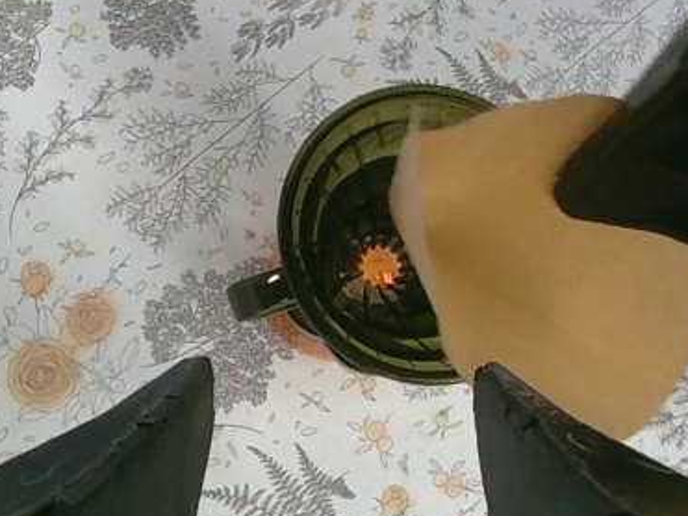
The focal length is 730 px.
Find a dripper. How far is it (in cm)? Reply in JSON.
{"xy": [329, 227], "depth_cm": 28.1}
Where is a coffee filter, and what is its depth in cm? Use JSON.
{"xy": [551, 292], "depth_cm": 20.3}
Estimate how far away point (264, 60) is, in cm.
46.2
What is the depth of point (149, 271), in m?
0.43
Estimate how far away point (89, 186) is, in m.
0.43
